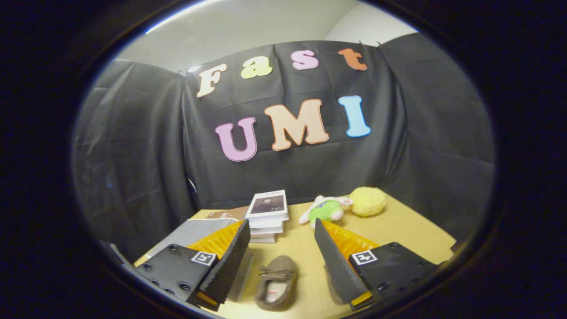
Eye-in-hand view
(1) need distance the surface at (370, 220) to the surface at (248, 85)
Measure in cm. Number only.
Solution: 114.4
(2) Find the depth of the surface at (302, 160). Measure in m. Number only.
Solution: 0.927
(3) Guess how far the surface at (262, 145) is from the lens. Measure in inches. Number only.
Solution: 36.4
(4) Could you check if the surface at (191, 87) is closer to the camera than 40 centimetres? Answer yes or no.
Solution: no
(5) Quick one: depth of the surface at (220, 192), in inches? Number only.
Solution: 40.0
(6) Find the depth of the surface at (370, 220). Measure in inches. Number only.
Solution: 18.3
